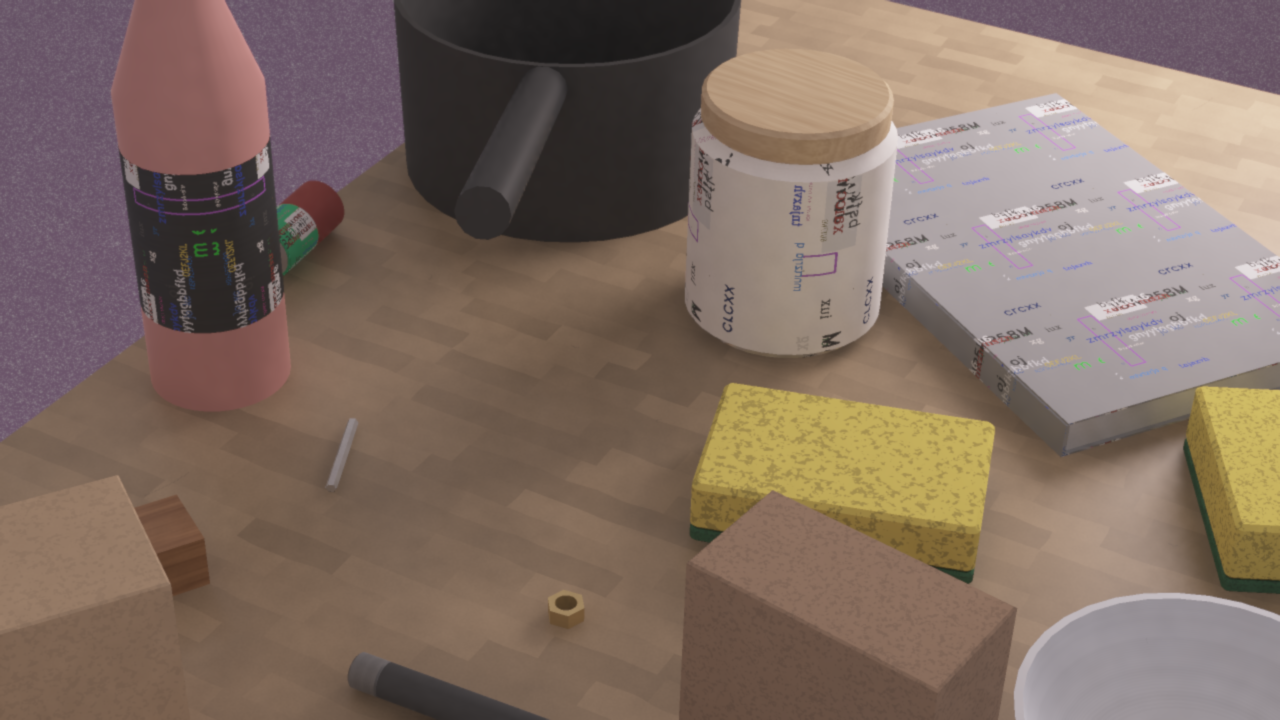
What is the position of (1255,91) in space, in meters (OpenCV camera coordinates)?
(0.342, -0.149, 1.126)

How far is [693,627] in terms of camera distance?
25.99 inches

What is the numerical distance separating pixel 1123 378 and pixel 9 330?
1.76 metres

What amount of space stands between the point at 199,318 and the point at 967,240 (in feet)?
1.18

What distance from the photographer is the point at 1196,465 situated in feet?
2.72

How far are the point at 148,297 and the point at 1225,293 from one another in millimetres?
477

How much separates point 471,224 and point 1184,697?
31.5cm

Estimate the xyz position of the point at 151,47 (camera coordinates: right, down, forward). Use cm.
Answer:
(-18.6, -11.9, 77.4)

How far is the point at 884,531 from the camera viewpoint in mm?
772

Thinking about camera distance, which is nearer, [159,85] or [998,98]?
[159,85]

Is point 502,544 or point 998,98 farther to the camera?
point 998,98

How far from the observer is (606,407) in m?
0.87

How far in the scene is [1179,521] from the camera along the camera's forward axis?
0.81m

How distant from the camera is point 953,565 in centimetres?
77.4

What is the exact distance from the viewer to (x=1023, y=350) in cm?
88.1

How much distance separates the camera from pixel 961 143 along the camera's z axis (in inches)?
40.65

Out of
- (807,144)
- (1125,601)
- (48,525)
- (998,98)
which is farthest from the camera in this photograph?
(998,98)

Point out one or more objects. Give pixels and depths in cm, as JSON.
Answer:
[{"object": "book", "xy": [1075, 273], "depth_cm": 93.3}]
